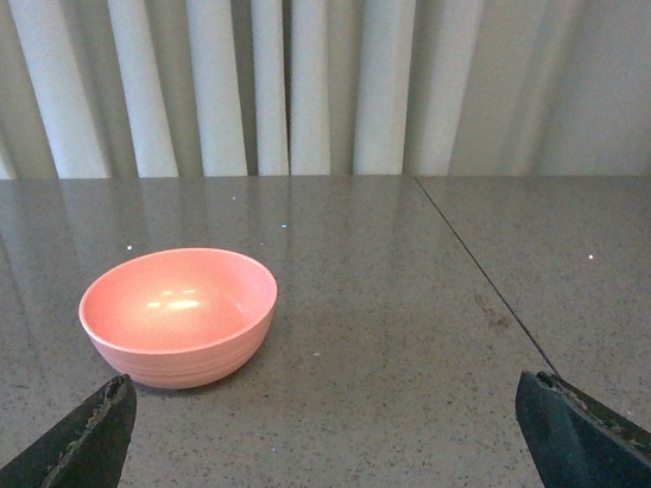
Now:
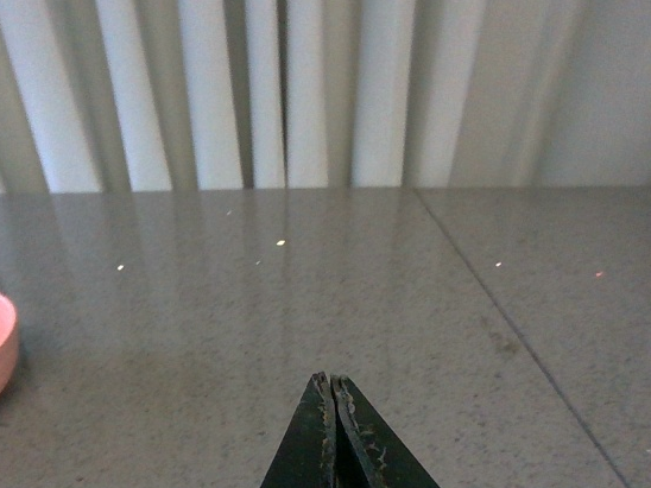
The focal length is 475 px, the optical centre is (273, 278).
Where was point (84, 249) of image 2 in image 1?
[94, 231]
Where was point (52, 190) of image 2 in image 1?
[62, 176]
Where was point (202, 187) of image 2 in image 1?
[207, 173]
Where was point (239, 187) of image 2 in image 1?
[243, 174]
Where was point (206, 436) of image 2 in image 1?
[213, 397]
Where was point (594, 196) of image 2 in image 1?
[590, 185]
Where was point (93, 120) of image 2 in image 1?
[101, 108]
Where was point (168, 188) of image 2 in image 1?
[174, 174]
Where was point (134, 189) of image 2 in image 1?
[141, 175]
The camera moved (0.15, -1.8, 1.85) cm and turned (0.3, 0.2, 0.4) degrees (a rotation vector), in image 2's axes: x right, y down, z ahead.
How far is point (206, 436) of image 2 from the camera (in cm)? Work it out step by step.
Match in image 1: (213, 397)
Lens distortion: small
Corrected for the turn = (213, 397) rotated by (-0.3, -0.2, -0.4) degrees = (212, 400)
Parallax in y = 400 - 436 = -36 px
Pixels from centre = 400 - 278 = 122 px
Depth = (focal length × move down - pixels from centre × move ahead) / parallax = (475 × (-1.8) - 122 × 1.85) / (-36) = (-855 - 225.7) / (-36) = -1080.7 / (-36) = 30.0 cm
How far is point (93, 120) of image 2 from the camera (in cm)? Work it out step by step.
Match in image 1: (101, 108)
Lens distortion: small
Corrected for the turn = (101, 108) rotated by (-0.3, -0.2, -0.4) degrees = (98, 112)
Parallax in y = 112 - 120 = -8 px, too small to triangulate
Estimated depth ≈ 68.4 cm
